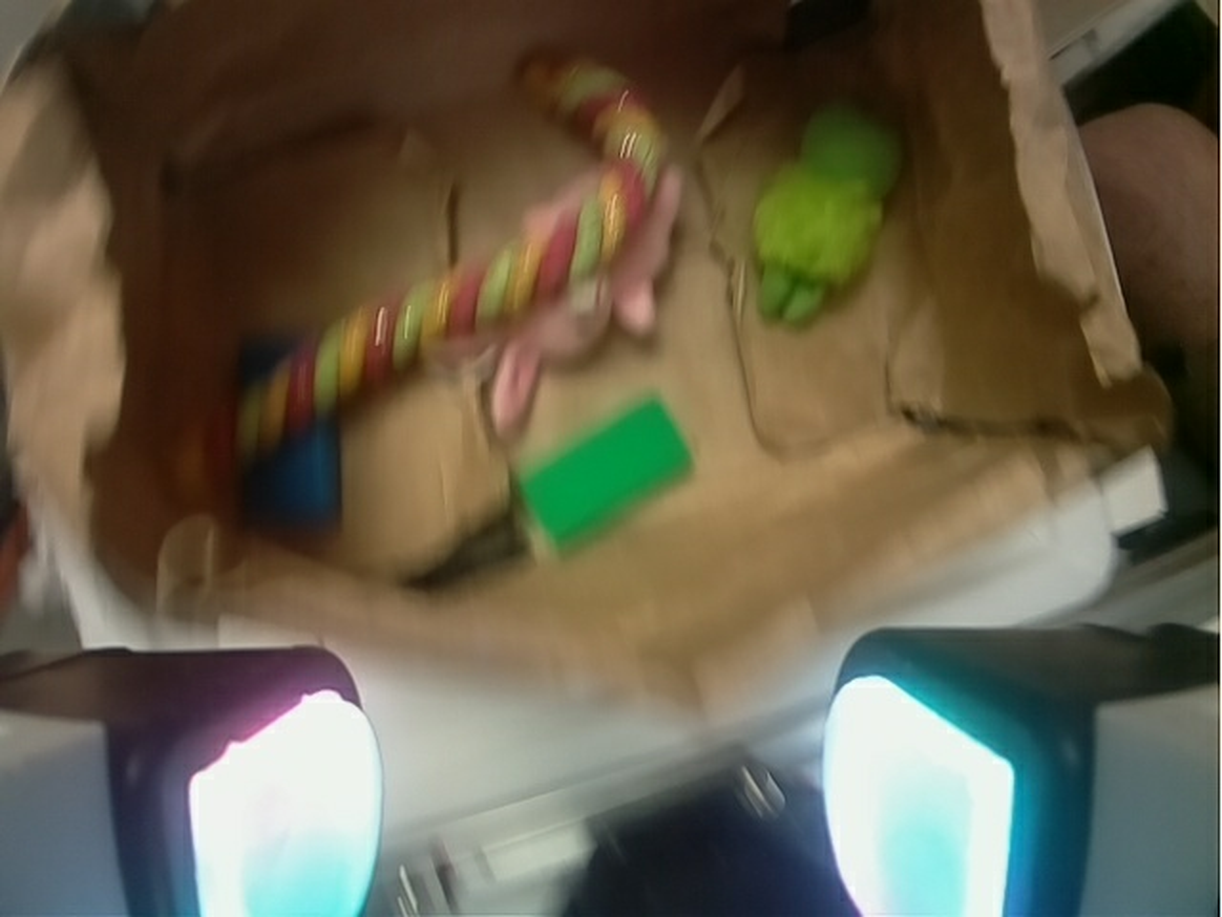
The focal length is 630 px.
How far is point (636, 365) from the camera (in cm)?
24.6
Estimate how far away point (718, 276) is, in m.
0.249
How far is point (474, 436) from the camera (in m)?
0.233
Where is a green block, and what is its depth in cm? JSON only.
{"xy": [631, 457], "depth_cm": 23.5}
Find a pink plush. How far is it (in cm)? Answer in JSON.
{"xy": [566, 329], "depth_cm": 21.8}
